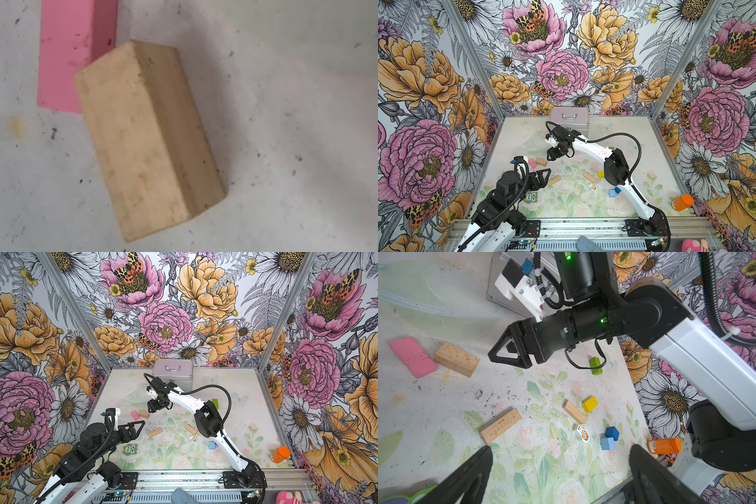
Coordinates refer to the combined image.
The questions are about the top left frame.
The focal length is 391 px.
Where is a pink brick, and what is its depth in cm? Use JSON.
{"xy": [76, 29], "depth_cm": 15.8}
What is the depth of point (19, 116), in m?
0.194
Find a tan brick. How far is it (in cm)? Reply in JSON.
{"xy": [148, 140], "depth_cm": 13.1}
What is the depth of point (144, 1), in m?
0.163
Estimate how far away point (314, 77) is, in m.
0.137
